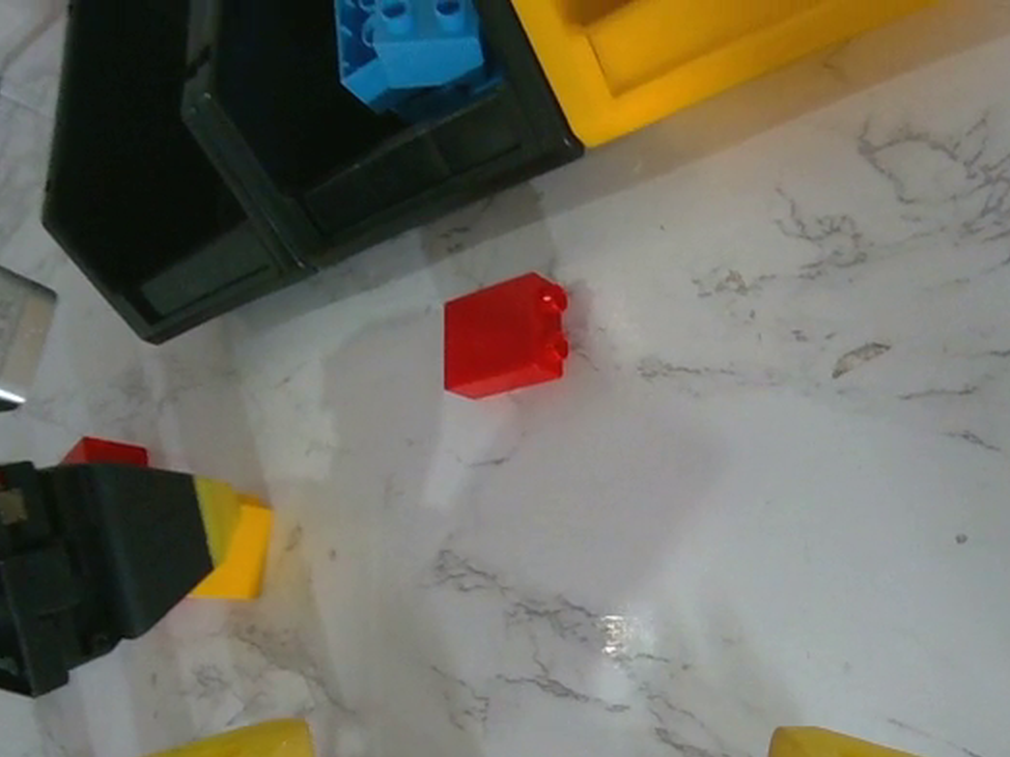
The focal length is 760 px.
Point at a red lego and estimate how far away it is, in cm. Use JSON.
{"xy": [505, 342], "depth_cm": 24.1}
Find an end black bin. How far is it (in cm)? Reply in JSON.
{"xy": [280, 182], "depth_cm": 26.3}
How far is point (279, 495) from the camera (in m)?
0.323
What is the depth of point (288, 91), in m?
0.272
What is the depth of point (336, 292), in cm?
32.2
